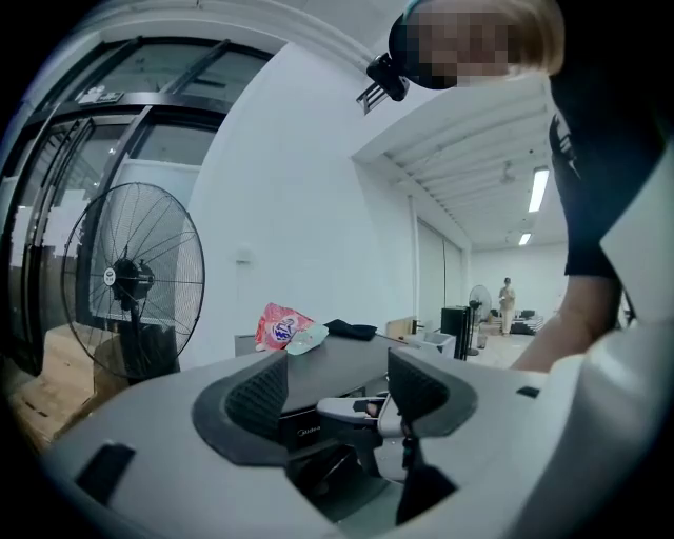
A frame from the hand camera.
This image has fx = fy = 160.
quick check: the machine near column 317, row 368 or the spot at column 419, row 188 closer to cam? The machine near column 317, row 368.
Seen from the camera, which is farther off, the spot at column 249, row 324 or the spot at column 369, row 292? The spot at column 369, row 292.
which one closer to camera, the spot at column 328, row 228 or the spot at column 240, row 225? The spot at column 240, row 225.
